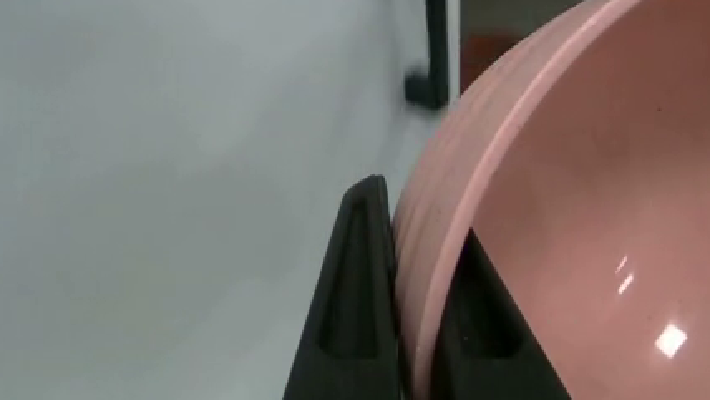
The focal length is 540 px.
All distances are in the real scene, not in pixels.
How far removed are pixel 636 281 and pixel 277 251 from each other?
165 mm

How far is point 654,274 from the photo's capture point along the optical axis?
17.0 cm

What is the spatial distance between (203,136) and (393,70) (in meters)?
0.104

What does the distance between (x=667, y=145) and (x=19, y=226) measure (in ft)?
0.659

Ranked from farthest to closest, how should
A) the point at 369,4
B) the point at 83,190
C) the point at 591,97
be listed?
the point at 369,4 → the point at 83,190 → the point at 591,97

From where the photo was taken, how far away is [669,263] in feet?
0.554

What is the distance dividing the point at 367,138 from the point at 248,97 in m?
0.080

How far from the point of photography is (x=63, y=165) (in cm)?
17.9

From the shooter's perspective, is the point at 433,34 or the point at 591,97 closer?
the point at 591,97

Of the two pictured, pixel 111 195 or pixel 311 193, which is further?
pixel 311 193

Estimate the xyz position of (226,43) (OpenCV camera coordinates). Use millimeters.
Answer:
(-46, -55, 199)

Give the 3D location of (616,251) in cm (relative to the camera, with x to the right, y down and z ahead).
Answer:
(8.1, 1.6, 16.7)

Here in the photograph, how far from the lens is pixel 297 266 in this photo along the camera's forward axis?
0.955 ft

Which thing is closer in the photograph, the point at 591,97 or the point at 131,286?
the point at 591,97

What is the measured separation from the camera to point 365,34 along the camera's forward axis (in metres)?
0.244

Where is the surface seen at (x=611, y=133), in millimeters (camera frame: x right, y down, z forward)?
(70, -18, 150)

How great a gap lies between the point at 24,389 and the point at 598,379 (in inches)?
8.26

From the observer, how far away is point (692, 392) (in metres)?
0.166

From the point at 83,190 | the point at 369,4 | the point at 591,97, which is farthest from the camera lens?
the point at 369,4

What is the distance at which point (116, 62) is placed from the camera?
0.575 ft

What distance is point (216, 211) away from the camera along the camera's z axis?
23.4 cm

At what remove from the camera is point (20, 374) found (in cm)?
20.5

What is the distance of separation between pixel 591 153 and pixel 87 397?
0.222m
